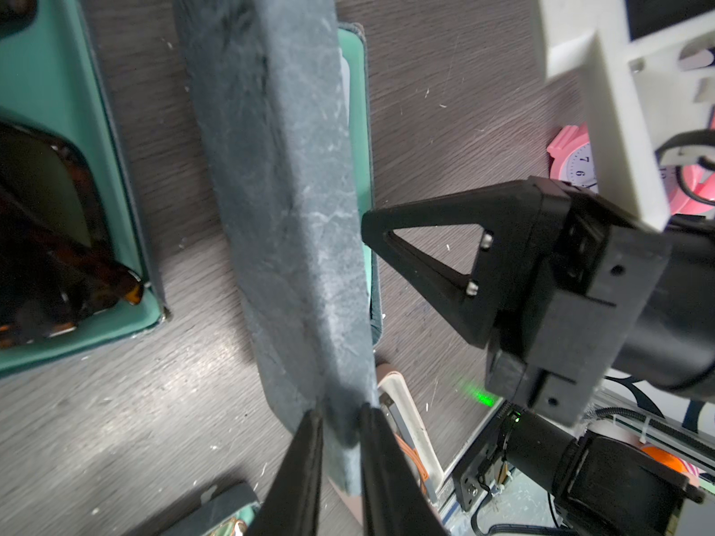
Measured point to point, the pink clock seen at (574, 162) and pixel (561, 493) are 305 mm apart.
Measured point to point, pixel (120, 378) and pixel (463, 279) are 157 mm apart.
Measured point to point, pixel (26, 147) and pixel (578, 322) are 174 mm apart.
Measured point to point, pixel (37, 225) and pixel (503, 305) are 156 mm apart.
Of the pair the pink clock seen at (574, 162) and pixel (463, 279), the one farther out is the pink clock seen at (574, 162).
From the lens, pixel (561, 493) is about 311 mm away.
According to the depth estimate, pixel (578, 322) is 92 mm from the camera.
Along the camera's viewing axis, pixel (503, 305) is 123 mm out.
